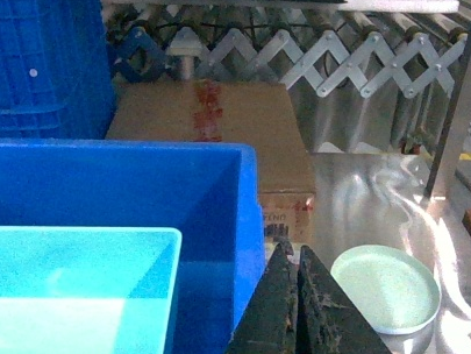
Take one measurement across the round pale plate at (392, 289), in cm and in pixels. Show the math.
Actual span ≈ 17.5 cm
Endpoints: (359, 247), (422, 326)
Apparent span = √((422 - 359)² + (326 - 247)²) = 101 px
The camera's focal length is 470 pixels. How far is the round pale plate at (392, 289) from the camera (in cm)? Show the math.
Distance from the camera = focal length × actual span / apparent span = 470 × 17.5 / 101 = 81.4 cm
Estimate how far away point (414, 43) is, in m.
1.068
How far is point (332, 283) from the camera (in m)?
0.085
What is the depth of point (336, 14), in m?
1.180
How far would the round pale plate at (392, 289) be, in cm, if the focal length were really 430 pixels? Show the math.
Distance from the camera = focal length × actual span / apparent span = 430 × 17.5 / 101 = 74.5 cm
